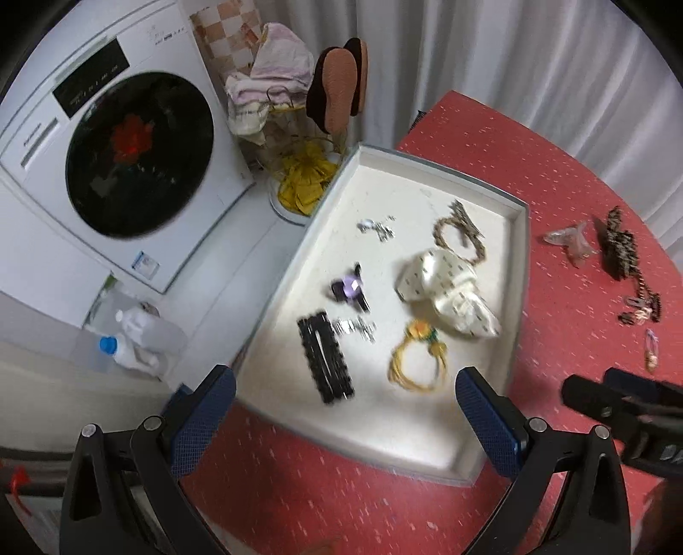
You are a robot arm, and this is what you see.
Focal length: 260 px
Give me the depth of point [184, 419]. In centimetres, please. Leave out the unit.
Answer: 6.6
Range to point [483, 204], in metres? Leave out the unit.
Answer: 0.265
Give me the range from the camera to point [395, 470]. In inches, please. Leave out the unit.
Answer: 6.3
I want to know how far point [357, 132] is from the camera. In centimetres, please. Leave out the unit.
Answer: 84.1
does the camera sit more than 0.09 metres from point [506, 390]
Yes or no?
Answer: Yes
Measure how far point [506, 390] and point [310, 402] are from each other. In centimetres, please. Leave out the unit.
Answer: 16.4
